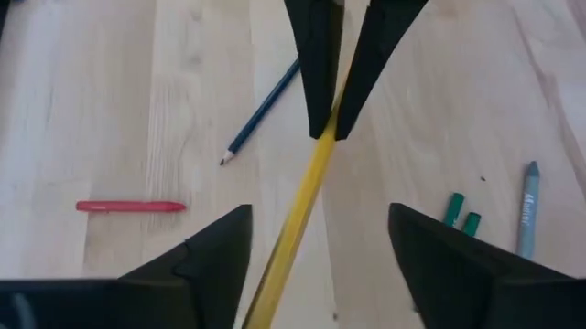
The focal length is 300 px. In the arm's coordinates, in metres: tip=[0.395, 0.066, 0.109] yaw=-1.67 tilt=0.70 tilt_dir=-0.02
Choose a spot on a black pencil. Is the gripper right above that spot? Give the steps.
Black pencil: at (261, 112)
Where the gripper would land: (320, 246)
Error right in the picture ≈ -0.046 m
Error up in the picture ≈ 0.109 m
Picture right, in the arm's axes = (cos(yaw), sin(yaw)) = (cos(-1.67), sin(-1.67)) = (-0.099, -0.995)
Picture up, in the arm's axes = (-sin(yaw), cos(yaw)) = (0.995, -0.099)
Move = error right × picture right + error up × picture up = -0.046 × (-0.099, -0.995) + 0.109 × (0.995, -0.099) = (0.113, 0.035) m
Target = tip + move = (0.395, 0.066) + (0.113, 0.035) = (0.508, 0.101) m
Length of the move = √(0.113² + 0.035²) = 0.118 m
Lined up (within 0.02 m)? 0.118 ≥ 0.02, so no
